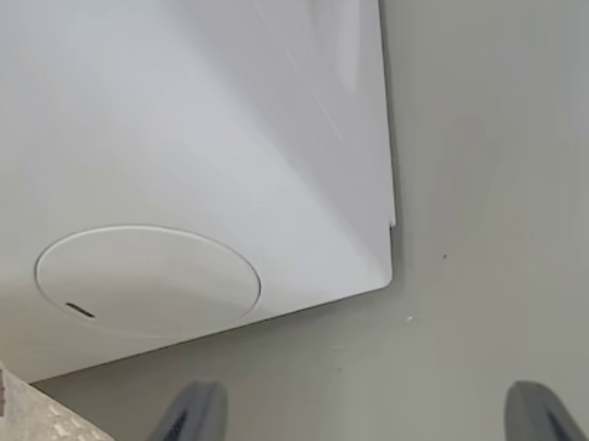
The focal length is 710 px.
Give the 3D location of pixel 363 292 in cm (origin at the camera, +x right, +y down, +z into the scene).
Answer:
(3.5, 3.8, 35.9)

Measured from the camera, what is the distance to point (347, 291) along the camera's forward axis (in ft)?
1.09

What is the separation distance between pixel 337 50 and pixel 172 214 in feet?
0.41

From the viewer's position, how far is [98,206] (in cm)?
27.7

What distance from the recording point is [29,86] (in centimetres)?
22.8

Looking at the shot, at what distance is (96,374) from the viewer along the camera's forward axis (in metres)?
0.42

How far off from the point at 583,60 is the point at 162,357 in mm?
282

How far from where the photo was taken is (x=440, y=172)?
14.75 inches

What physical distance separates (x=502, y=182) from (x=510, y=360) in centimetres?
9.6

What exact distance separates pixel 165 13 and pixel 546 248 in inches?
8.01

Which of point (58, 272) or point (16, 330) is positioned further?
point (16, 330)

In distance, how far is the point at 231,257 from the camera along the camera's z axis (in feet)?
1.00

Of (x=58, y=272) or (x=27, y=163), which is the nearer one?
(x=27, y=163)

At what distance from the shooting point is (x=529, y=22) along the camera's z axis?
1.305 feet

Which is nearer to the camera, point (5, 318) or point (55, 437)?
point (55, 437)

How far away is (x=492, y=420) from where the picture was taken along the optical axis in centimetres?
29.2

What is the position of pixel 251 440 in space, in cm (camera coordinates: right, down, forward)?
(-2.2, 11.2, 34.8)

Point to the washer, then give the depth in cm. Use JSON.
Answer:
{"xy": [0, 62], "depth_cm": 22.1}
